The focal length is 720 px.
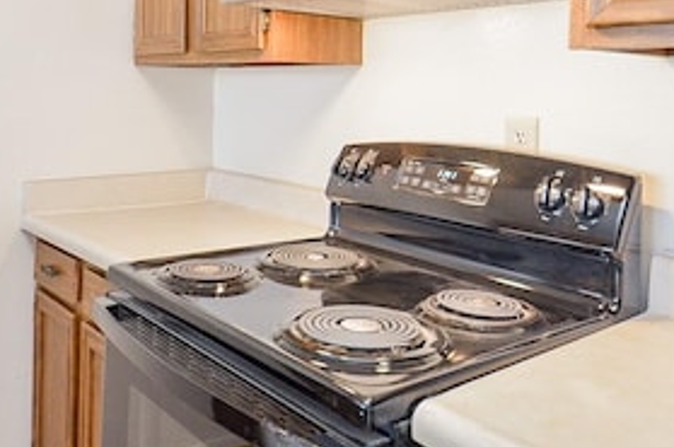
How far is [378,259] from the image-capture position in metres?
1.64

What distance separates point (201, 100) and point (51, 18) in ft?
1.92

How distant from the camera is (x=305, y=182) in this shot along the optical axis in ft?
7.14

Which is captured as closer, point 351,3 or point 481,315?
point 481,315

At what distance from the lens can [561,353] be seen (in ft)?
3.60

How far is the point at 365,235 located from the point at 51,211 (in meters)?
1.07

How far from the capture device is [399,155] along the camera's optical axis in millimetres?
1643

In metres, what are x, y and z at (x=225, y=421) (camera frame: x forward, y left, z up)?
(1.13, 0.17, -0.29)

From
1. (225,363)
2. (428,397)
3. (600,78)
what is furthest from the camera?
(600,78)

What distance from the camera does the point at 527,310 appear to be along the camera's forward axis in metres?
1.26

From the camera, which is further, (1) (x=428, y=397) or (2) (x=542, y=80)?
(2) (x=542, y=80)

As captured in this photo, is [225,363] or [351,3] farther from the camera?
[351,3]

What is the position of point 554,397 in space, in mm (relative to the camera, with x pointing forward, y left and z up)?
(954, -273, -212)

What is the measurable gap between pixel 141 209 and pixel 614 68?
1.55 meters

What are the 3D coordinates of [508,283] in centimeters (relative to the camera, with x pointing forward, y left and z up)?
(142, -33, -11)

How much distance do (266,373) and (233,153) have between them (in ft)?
4.81

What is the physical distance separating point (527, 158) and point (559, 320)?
317 millimetres

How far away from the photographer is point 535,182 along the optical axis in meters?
1.36

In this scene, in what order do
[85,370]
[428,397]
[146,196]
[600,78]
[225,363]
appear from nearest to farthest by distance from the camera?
[428,397], [225,363], [600,78], [85,370], [146,196]

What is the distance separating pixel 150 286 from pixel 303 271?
0.30m

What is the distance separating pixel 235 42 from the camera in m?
1.82

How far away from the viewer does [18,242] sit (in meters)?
2.18

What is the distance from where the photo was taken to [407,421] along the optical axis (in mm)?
938
